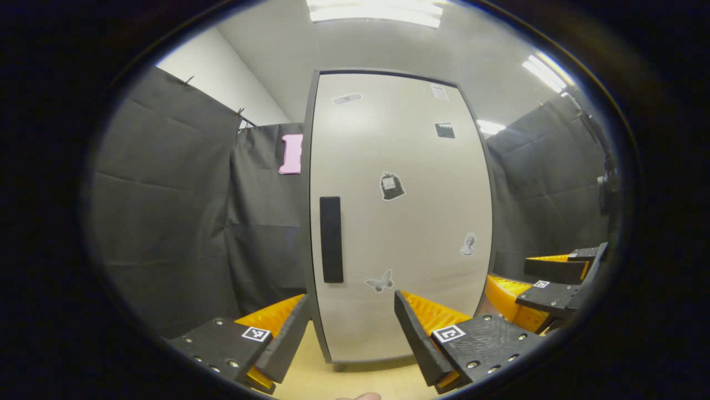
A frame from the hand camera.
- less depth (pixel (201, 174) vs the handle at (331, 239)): the handle at (331, 239)
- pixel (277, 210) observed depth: 108.6 cm
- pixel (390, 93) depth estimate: 30.9 cm
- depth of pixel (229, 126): 104.1 cm
